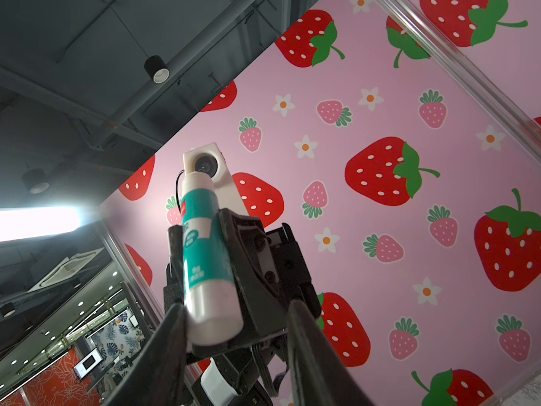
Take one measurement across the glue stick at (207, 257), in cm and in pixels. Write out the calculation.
True size ≈ 1.9 cm
Edge pixels: (183, 260), (228, 255)
Size in the image = sqrt((228 - 183)^2 + (260 - 255)^2) = 45 px
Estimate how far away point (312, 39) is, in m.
0.718
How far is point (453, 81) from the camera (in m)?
0.649
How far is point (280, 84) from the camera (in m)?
0.722
